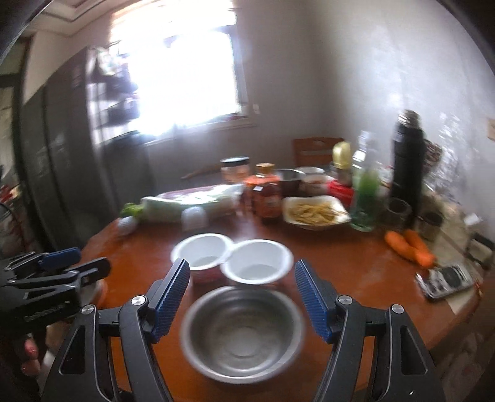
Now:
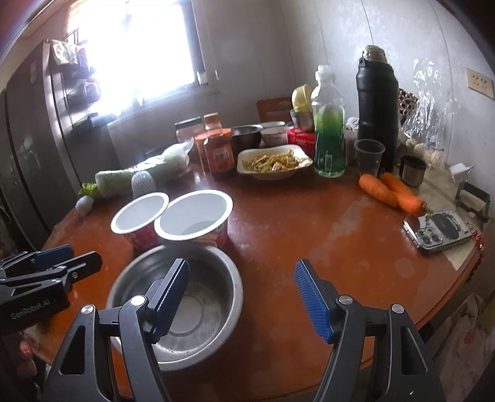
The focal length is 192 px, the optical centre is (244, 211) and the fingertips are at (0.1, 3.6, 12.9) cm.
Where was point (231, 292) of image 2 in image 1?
[291, 327]
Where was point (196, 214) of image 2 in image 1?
[259, 260]
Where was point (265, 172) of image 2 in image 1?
[309, 223]
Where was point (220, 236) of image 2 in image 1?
[279, 282]
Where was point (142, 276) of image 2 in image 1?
[211, 310]
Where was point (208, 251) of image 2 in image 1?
[273, 295]
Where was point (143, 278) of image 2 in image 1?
[212, 312]
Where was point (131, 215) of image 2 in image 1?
[193, 251]
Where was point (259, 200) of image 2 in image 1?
[304, 249]
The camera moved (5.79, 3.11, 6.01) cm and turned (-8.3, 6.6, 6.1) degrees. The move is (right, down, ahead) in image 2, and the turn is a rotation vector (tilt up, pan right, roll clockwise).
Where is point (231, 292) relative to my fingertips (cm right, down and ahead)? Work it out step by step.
Match in image 1: (291, 327)
Lens distortion: too large to triangulate
Depth ~ 15.9 cm
Right of the camera ~ -1.1 cm
Down from the camera ~ 7.2 cm
Offset = (right, down, depth) - fingertips = (-1.1, 7.2, 15.9) - (0.1, 3.6, 12.9) = (-1.2, 3.6, 3.0) cm
Would the fingertips close on that exact spot? no
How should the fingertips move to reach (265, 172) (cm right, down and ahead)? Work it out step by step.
Match in image 1: (309, 223)
Lens distortion: too large to triangulate
Depth ~ 36.9 cm
Right of the camera ~ 4.1 cm
Down from the camera ~ -7.8 cm
Offset = (right, down, depth) - fingertips = (4.1, -7.8, 36.9) - (0.1, 3.6, 12.9) = (4.0, -11.4, 24.0) cm
Would the fingertips close on that exact spot? no
